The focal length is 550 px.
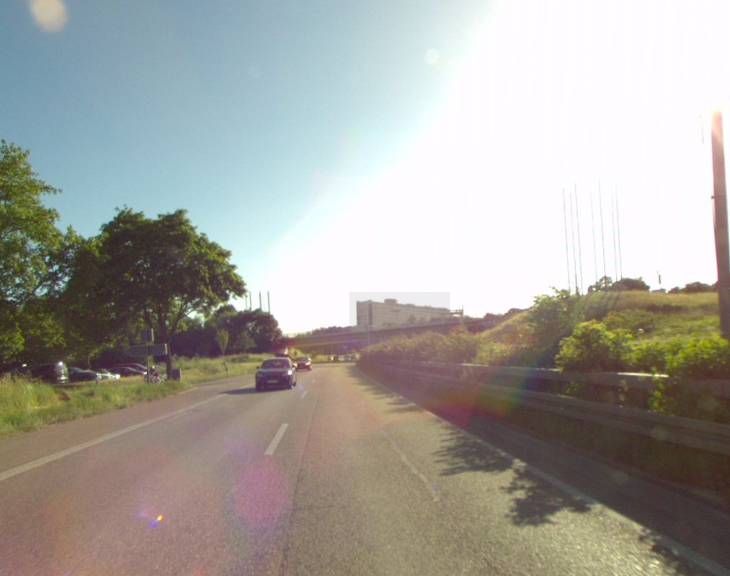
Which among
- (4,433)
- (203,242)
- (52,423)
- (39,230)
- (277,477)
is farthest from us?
(203,242)

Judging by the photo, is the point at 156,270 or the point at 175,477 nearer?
the point at 175,477

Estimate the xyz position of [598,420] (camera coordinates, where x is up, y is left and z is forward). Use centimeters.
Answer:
(-190, -325, 773)

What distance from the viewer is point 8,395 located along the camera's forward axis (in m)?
16.4

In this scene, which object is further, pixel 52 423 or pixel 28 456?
pixel 52 423

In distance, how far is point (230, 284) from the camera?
39.9 metres

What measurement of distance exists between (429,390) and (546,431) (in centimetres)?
946

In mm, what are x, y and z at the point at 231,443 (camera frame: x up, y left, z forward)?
(-3083, 2661, 10386)

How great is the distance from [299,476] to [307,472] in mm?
297

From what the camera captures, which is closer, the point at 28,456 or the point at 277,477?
the point at 277,477

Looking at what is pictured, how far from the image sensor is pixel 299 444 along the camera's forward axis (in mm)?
9885

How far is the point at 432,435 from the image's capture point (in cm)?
1043

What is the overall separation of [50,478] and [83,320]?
114ft

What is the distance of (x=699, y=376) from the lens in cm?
599

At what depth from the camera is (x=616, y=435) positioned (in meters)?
7.22

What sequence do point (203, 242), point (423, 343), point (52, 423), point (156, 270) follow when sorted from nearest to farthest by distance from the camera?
point (52, 423) < point (423, 343) < point (156, 270) < point (203, 242)

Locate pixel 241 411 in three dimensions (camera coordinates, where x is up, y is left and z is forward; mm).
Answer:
(-3910, 3957, 16720)

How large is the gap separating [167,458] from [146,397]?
43.0 ft

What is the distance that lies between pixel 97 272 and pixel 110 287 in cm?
347

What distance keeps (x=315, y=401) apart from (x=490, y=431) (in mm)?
9436

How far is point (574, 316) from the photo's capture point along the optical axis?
42.0 feet

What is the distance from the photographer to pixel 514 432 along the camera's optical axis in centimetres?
1047

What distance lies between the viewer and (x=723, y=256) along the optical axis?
7.38 meters
